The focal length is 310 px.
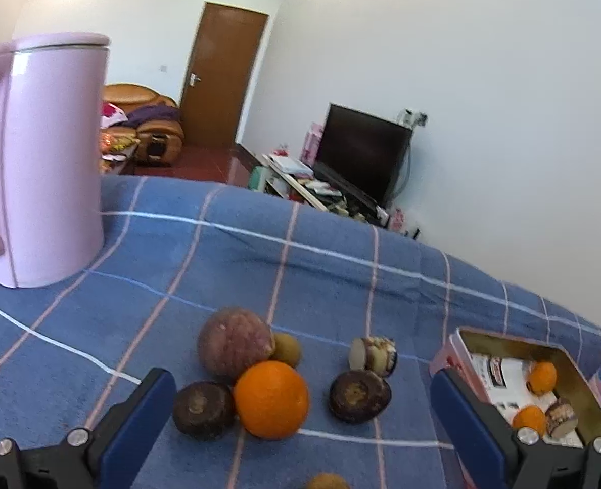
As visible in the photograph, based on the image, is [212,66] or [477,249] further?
[212,66]

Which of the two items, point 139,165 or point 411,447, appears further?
point 139,165

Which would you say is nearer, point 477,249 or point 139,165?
point 477,249

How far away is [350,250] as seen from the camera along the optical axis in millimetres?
307

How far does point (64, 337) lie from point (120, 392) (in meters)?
0.07

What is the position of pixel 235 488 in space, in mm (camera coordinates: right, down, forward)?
(-35, 127, 124)

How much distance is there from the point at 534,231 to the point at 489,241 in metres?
0.22

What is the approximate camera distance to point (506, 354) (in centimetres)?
26.7

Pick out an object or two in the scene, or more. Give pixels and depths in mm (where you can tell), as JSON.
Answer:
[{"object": "pink tin", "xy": [586, 393]}, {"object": "tall pink kettle", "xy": [40, 160]}, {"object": "big purple-brown fruit", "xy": [233, 350], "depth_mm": 173}, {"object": "small green-brown fruit", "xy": [287, 350], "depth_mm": 205}]

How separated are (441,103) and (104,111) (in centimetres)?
306.2

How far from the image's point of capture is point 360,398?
7.11 inches

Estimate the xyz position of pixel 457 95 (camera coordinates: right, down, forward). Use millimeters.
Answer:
(773, -767, 1280)

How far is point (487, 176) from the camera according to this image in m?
1.16

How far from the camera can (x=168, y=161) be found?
114.39 inches

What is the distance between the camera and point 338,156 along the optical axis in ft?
6.21

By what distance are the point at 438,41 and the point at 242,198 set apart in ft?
5.65

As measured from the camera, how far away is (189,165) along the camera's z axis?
3.14m

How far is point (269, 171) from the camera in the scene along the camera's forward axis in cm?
232.2
